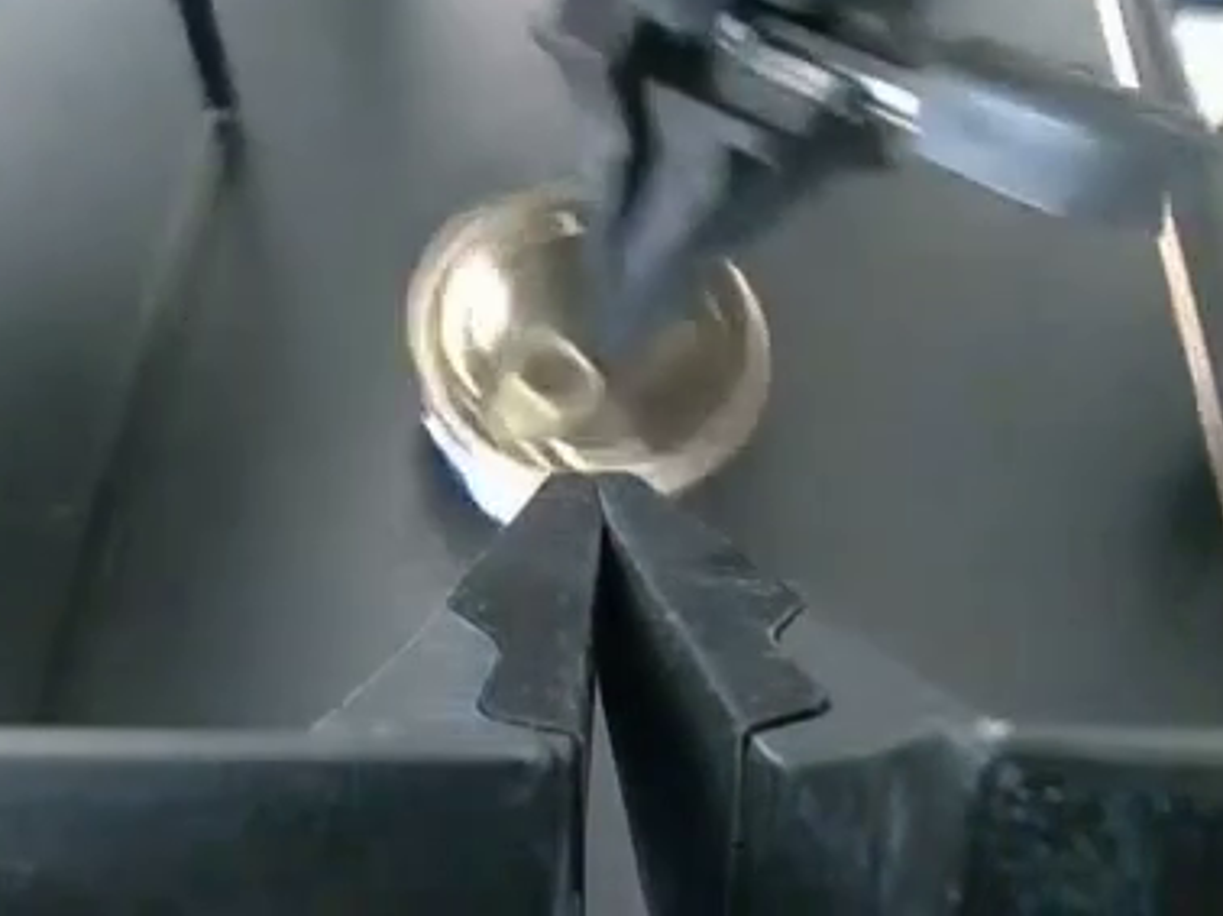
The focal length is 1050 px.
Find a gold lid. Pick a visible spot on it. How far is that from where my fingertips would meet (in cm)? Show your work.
Where the fingertips would meet: at (602, 525), depth: about 11.0 cm
Gold lid: at (651, 415), depth: about 26.3 cm
Forward = object depth - fingertip depth = 26.3 - 11.0 = 15.3 cm
Right of the fingertips: about 2.7 cm
Down from the fingertips: about -0.1 cm
Total distance = sqrt(forward^2 + right^2 + down^2) = sqrt(15.3^2 + 2.7^2 + (-0.1)^2) = 15.5 cm
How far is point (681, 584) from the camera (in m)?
0.08
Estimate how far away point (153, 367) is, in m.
0.30
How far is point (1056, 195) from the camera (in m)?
0.17
